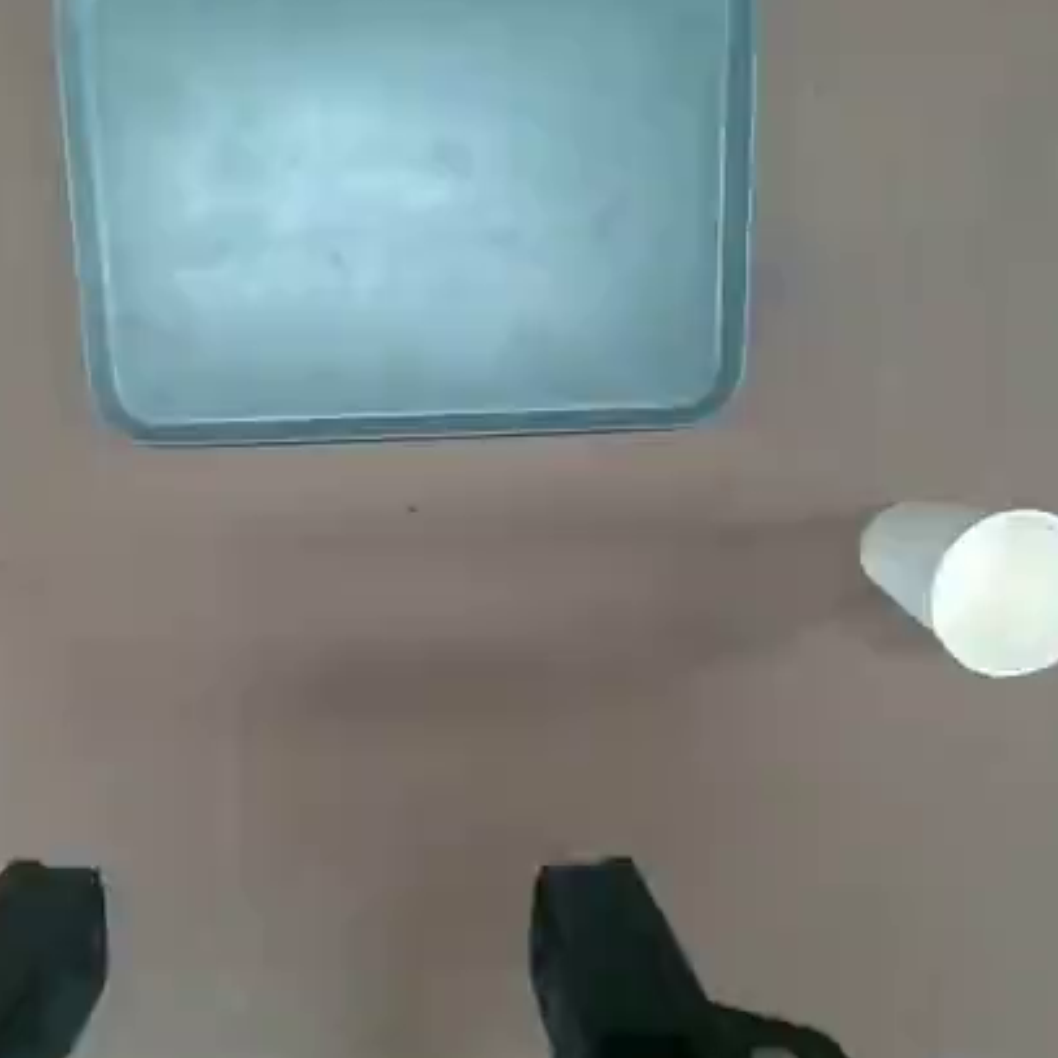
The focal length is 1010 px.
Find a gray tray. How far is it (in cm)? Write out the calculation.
Position in the image: (409, 183)
Edges: (71, 187), (749, 187)
Apparent size = 749 − 71 = 678 px
Real size ≈ 35.4 cm
Distance = focal length × real size ÷ apparent size = 1010 × 35.4 ÷ 678 = 52.7 cm
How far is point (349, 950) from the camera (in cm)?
62.2
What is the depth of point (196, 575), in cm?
57.3
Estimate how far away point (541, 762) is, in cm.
59.2
